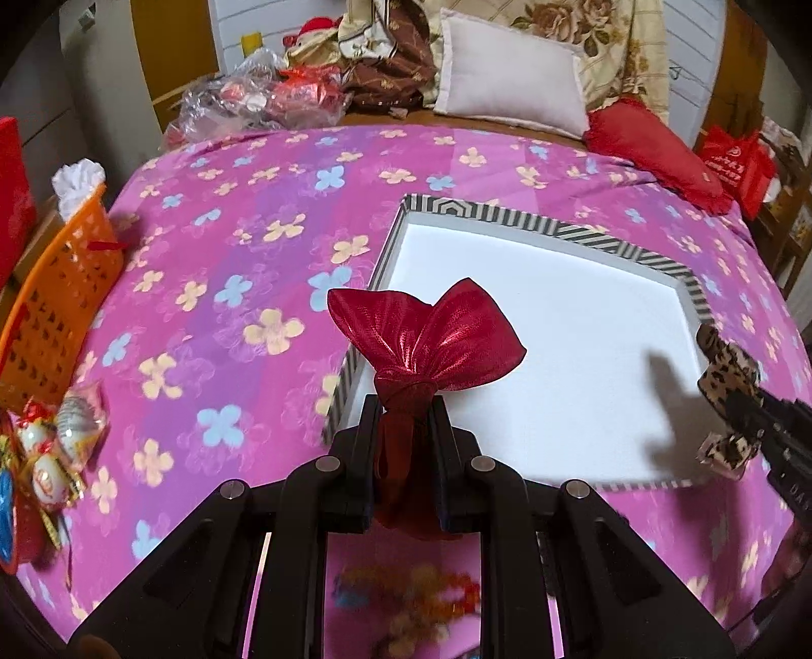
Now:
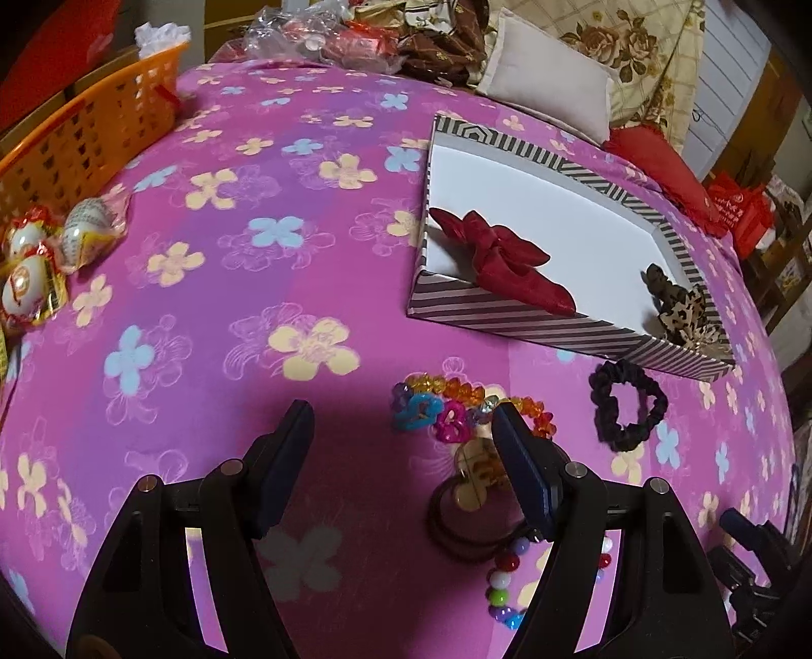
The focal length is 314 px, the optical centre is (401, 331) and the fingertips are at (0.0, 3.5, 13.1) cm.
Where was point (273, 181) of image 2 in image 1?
[206, 362]
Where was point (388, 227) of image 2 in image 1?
[316, 405]
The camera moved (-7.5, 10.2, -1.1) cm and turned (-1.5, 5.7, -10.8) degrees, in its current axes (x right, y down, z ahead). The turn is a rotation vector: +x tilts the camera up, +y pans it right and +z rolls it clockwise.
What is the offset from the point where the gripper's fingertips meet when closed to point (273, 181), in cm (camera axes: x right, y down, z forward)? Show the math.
Same point in image 1: (206, 362)
Lens distortion: too large to triangulate
Estimated depth ≈ 20.5 cm
Right of the camera ≈ -9.7 cm
Down from the camera ≈ -11.4 cm
From the fingertips = (right, down, depth) - fingertips = (-9.7, -11.4, 20.5) - (0.0, 3.5, 13.1) = (-9.7, -14.9, 7.4) cm
If I closed now, would that point be between the fingertips? no
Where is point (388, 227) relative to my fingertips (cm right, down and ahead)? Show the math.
Same point in image 1: (316, 405)
Lens distortion: small
With the camera's turn undone = (316, 405) rotated by (1.5, -5.7, 10.8) degrees = (270, 378)
Parallax in y = 378 - 227 = 151 px
Pixels from centre = 378 - 331 = 47 px
Depth = (focal length * move down - pixels from centre * move ahead) / parallax = (314 * 10.2 - 47 * (-1.1)) / 151 = (3202.8 - (-51.7)) / 151 = 3254.5 / 151 = 21.6 cm
Right of the camera ≈ -0.9 cm
Down from the camera ≈ -7.4 cm
From the fingertips = (right, down, depth) - fingertips = (-0.9, -7.4, 21.6) - (0.0, 3.5, 13.1) = (-0.9, -10.9, 8.5) cm
If I closed now, would that point be between the fingertips? no
